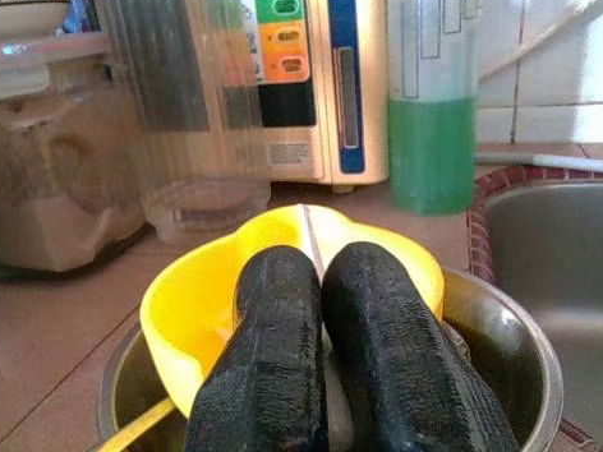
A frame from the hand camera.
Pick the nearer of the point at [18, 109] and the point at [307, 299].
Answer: the point at [307, 299]
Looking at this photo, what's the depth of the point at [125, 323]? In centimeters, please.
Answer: 27.8 centimeters
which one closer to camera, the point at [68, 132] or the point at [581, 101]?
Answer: the point at [68, 132]
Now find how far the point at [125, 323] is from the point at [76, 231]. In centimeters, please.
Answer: 7.4 centimeters
